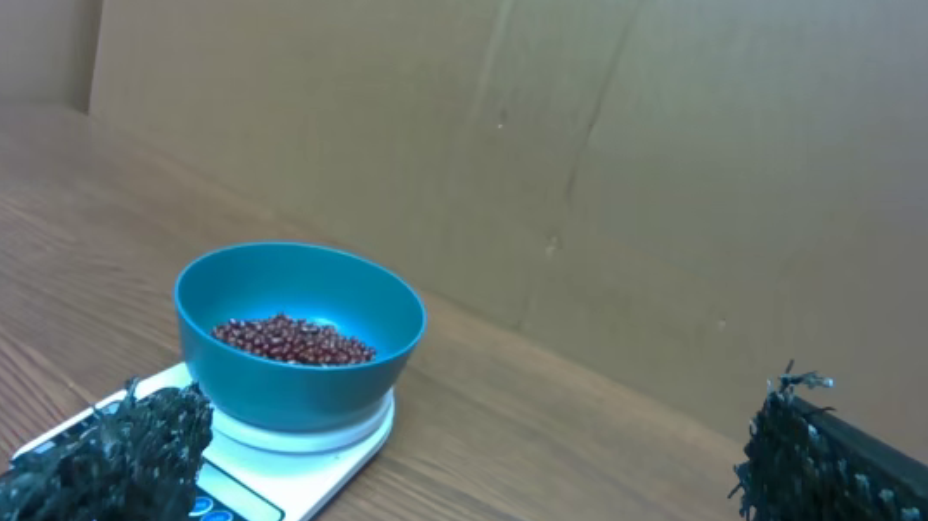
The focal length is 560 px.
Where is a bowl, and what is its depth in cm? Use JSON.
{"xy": [253, 281], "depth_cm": 44.0}
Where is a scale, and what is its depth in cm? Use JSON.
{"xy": [272, 473], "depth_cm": 34.0}
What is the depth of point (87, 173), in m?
0.718
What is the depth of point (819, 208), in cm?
51.1
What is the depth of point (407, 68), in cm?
66.6
